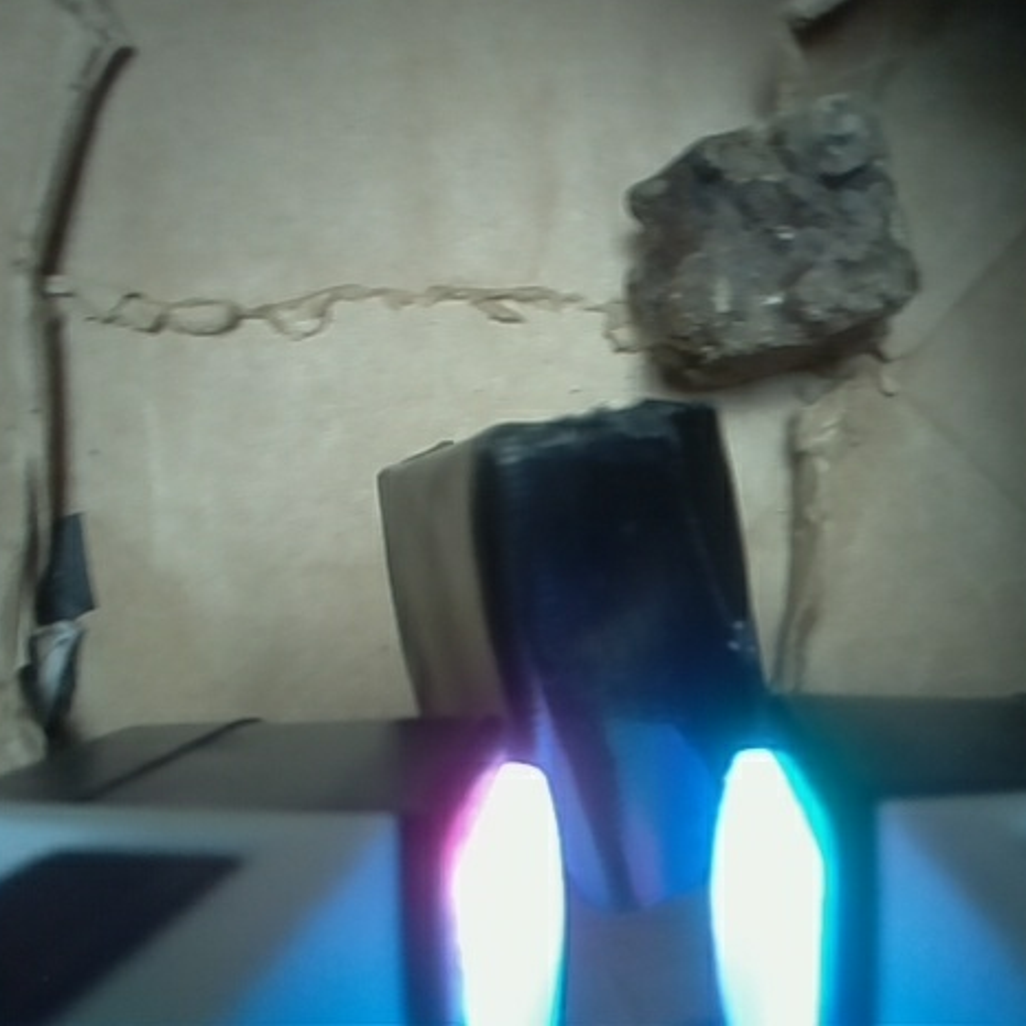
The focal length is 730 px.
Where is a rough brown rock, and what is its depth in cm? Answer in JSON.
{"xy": [773, 238], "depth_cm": 7.9}
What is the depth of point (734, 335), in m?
0.082
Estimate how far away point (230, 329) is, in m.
0.101
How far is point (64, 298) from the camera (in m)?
0.100
